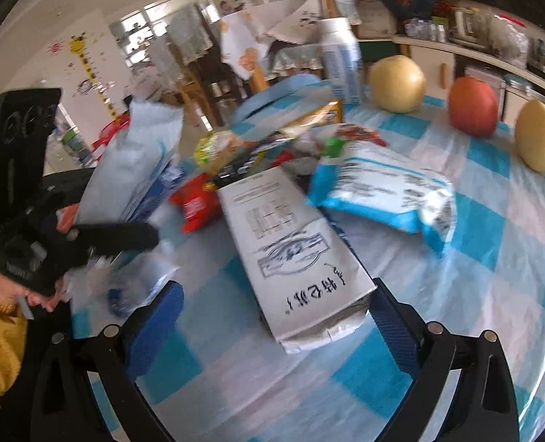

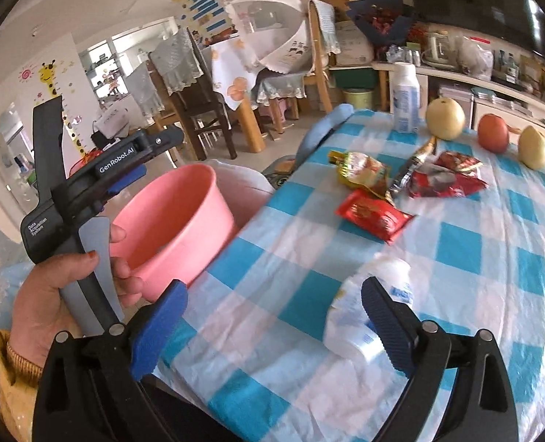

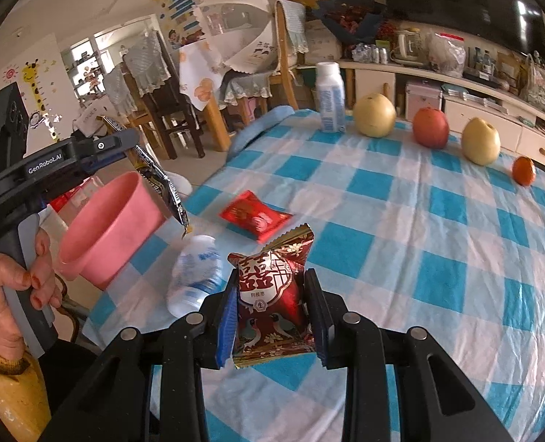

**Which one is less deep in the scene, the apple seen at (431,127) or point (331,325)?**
point (331,325)

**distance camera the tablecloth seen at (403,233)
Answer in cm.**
~21.3 cm

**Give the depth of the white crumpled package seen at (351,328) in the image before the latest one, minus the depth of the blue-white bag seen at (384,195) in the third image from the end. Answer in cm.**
2.5 cm

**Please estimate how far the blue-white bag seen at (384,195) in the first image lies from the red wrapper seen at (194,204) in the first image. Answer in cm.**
~15.9 cm

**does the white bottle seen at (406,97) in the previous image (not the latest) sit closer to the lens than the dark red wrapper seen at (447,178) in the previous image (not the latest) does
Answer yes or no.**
no

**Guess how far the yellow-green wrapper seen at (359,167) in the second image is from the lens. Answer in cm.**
~26.4 cm

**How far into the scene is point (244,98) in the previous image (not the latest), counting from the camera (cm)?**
~121.0 cm

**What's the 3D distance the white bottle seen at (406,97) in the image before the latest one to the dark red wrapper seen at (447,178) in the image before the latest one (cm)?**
~19.0 cm

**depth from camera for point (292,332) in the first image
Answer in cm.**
~9.1 cm

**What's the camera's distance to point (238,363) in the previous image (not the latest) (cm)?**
~16.2 cm

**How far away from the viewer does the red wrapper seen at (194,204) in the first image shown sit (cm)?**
~19.8 cm

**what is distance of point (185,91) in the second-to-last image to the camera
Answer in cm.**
~123.4 cm

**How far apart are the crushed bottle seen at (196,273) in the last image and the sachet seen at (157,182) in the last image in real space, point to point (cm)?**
~9.8 cm

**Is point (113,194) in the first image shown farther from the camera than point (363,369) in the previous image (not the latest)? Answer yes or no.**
no

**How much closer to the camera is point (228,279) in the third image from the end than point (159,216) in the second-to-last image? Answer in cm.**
21.2 cm

